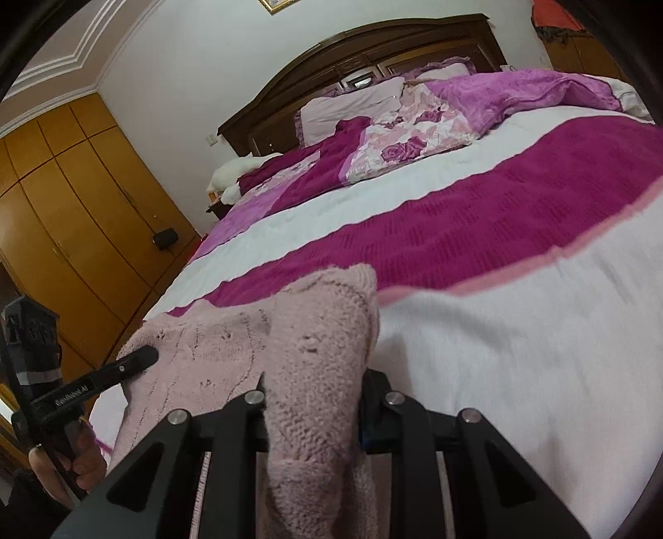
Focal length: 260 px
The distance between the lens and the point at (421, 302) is seventeen centimetres.
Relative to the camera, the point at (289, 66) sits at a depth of one hundred fourteen centimetres.
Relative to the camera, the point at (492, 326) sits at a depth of thirteen centimetres.
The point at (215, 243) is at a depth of eighty-two centimetres.
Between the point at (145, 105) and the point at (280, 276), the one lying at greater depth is the point at (145, 105).
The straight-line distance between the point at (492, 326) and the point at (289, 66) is one hundred seventy-four centimetres.
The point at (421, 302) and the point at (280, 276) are twenty-one centimetres apart.
